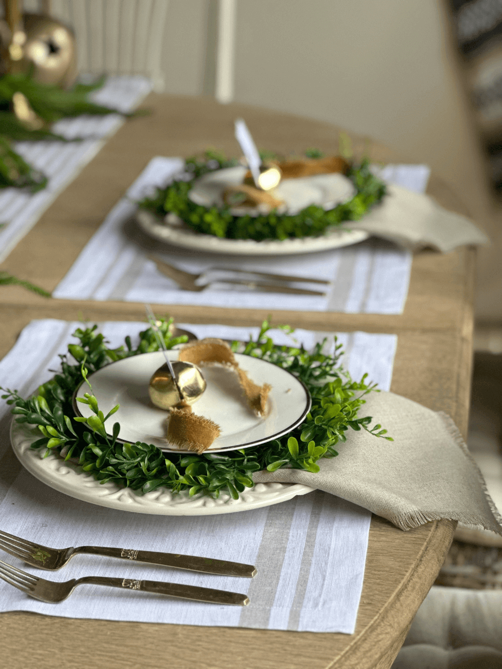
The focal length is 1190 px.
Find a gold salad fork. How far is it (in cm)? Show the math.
Pixel: (248, 282)
Edges: (157, 269), (326, 288)
Size in pixels = √((326 − 157)² + (288 − 269)²) = 170 px
Actual size ≈ 19.6 cm
Depth = focal length × actual size ÷ size in pixels = 1190 × 19.6 ÷ 170 = 137.2 cm
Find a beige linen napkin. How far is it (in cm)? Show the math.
Pixel: (418, 223)
Edges: (344, 223), (488, 238)
Size in pixels = √((488 − 344)² + (238 − 223)²) = 145 px
Actual size ≈ 17.8 cm
Depth = focal length × actual size ÷ size in pixels = 1190 × 17.8 ÷ 145 = 146.1 cm
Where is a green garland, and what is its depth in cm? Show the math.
Pixel: (268, 222)
Edges: (139, 205), (376, 203)
Size in pixels = √((376 − 139)² + (205 − 203)²) = 237 px
Actual size ≈ 28.6 cm
Depth = focal length × actual size ÷ size in pixels = 1190 × 28.6 ÷ 237 = 143.6 cm
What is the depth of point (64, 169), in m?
1.740
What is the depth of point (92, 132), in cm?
191.4
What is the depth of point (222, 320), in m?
1.298
